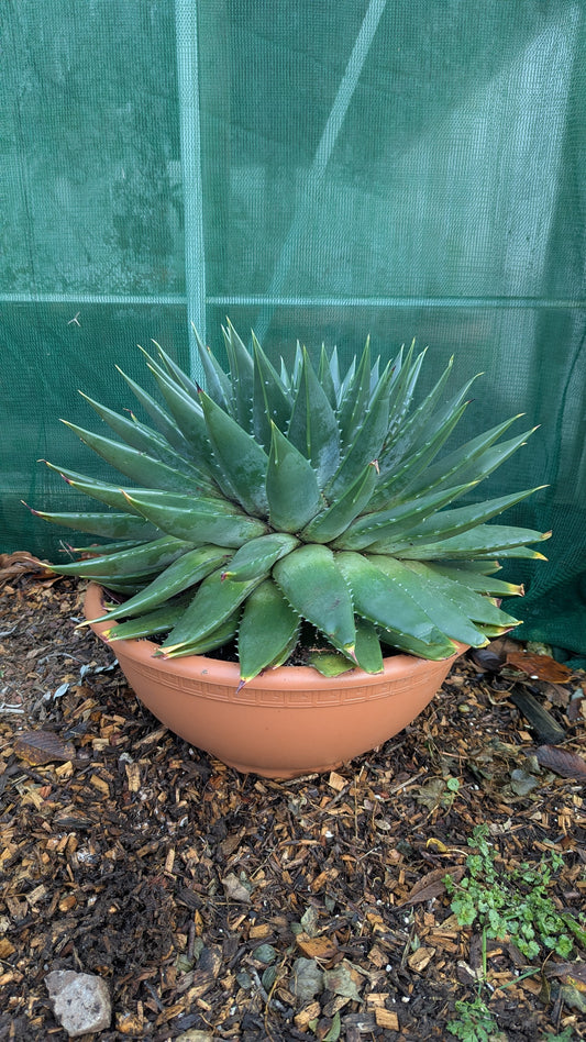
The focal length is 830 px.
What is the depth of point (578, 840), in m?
0.99
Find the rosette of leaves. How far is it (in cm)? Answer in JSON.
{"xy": [299, 512], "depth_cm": 84.5}
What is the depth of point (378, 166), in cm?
133.9
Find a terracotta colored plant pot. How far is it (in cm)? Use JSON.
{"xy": [276, 706], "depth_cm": 85.5}
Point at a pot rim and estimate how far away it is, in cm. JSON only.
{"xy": [233, 667], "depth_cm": 83.4}
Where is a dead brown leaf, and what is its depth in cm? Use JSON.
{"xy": [433, 884], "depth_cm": 90.6}
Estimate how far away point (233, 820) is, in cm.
96.5
